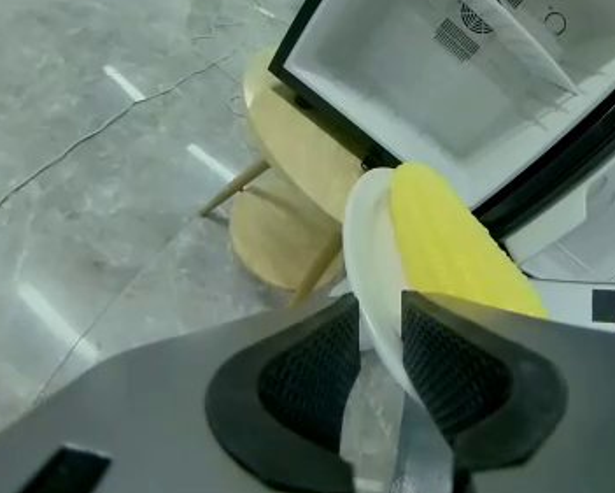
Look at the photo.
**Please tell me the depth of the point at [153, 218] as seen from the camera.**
It's roughly 91.2 centimetres from the lens.

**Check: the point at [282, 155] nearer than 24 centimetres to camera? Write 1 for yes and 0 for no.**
0

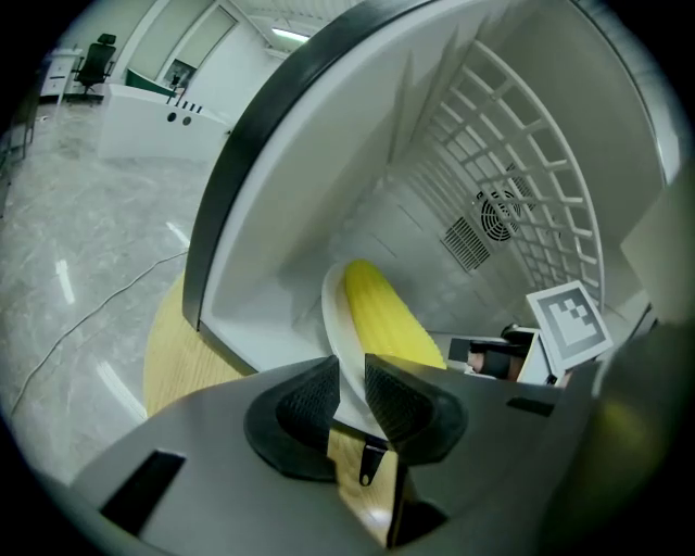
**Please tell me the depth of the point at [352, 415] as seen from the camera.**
It's roughly 11.4 centimetres from the lens.

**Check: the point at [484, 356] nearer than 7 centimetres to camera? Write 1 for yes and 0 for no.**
0

